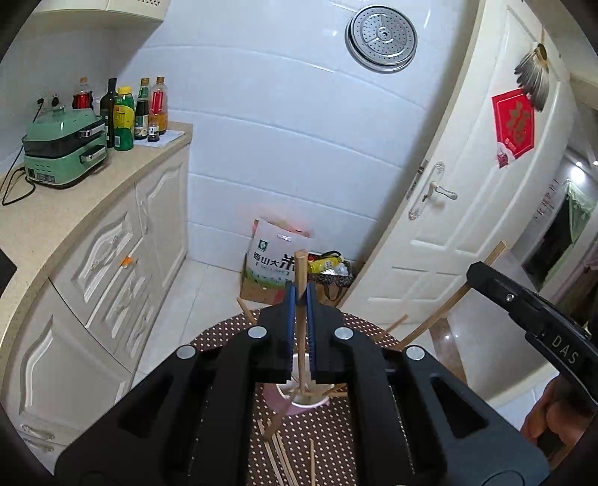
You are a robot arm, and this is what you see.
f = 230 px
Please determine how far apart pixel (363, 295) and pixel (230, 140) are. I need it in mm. around 957 mm
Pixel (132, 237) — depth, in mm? around 609 mm
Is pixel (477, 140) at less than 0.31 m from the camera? no
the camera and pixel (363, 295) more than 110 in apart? no
